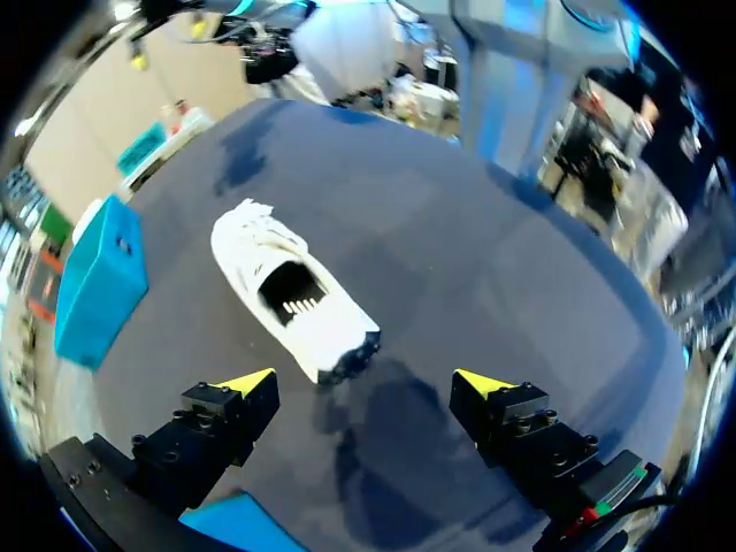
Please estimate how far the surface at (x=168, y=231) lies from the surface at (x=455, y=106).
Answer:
approx. 244.2 cm
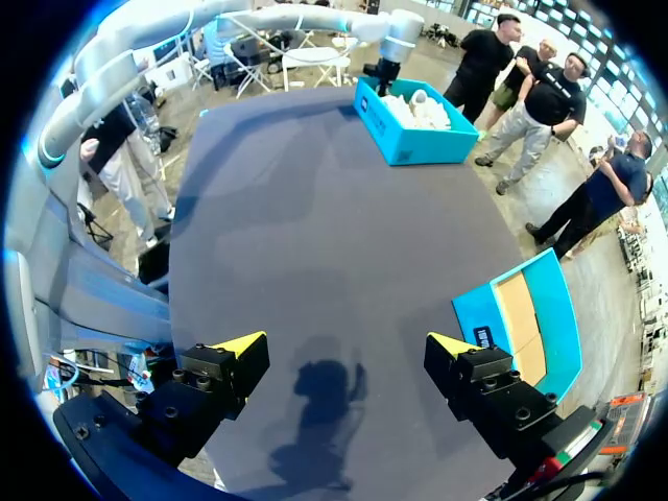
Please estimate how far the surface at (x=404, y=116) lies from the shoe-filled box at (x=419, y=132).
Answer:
approx. 14.1 cm
